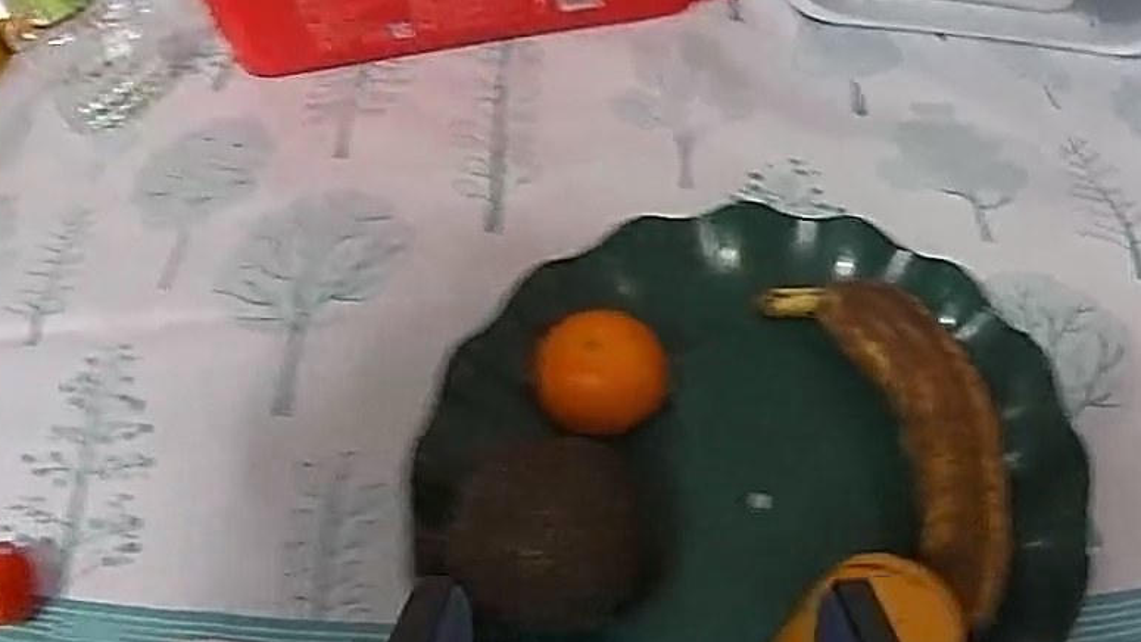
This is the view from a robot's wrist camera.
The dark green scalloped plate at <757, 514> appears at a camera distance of 32 cm.
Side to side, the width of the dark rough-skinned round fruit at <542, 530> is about 6 cm.
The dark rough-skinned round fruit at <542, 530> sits 26 cm from the camera.
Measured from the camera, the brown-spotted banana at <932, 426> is 30 cm away.
